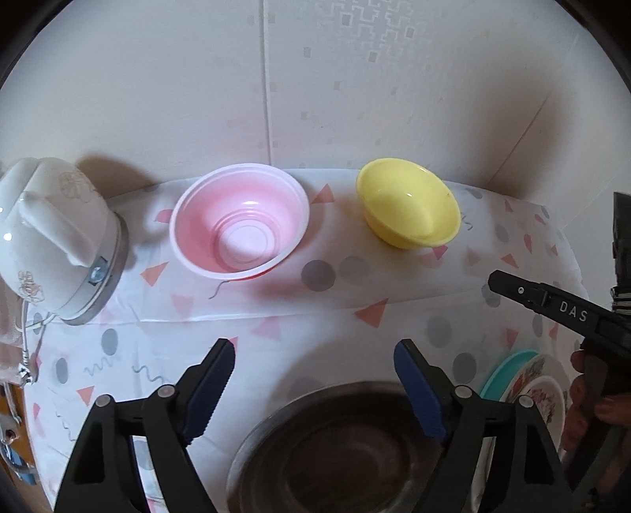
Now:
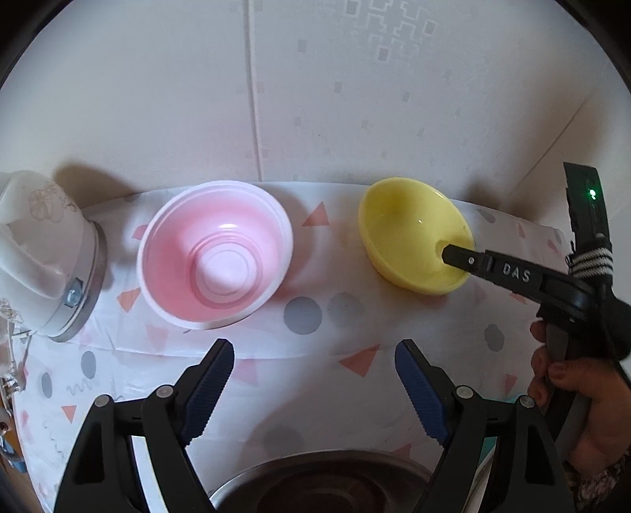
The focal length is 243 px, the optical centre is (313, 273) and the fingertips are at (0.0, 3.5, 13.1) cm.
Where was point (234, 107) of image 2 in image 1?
[250, 104]
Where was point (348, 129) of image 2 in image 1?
[346, 120]
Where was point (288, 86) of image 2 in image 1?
[296, 86]
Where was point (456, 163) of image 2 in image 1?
[442, 146]
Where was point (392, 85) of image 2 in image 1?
[381, 82]
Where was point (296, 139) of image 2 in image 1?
[302, 130]
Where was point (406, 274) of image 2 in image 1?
[404, 237]
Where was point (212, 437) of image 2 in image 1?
[238, 394]
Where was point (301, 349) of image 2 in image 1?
[319, 305]
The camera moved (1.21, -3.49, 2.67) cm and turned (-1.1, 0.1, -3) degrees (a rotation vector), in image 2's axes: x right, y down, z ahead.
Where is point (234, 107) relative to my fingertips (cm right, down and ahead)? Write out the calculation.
Same point in image 1: (250, 104)
Lens distortion: too large to triangulate
Depth ≈ 15.8 cm
Right of the camera ≈ -6.5 cm
Down from the camera ≈ -13.7 cm
Offset = (right, down, depth) - fingertips = (-6.5, -13.7, 15.8) - (0.0, 3.5, 13.1) = (-6.5, -17.2, 2.7) cm
Between the fingers? no
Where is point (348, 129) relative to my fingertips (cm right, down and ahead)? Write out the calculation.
Same point in image 1: (346, 120)
Lens distortion: too large to triangulate
Depth ≈ 19.3 cm
Right of the camera ≈ 3.2 cm
Down from the camera ≈ -13.2 cm
Offset = (right, down, depth) - fingertips = (3.2, -13.2, 19.3) - (0.0, 3.5, 13.1) = (3.2, -16.7, 6.2) cm
Between the fingers? no
